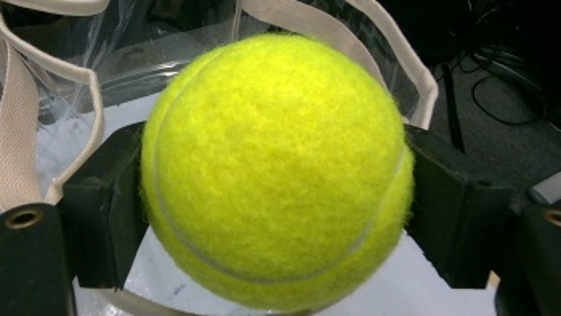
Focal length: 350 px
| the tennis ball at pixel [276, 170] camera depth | 65 mm. |
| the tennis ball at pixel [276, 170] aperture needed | 62 mm. |
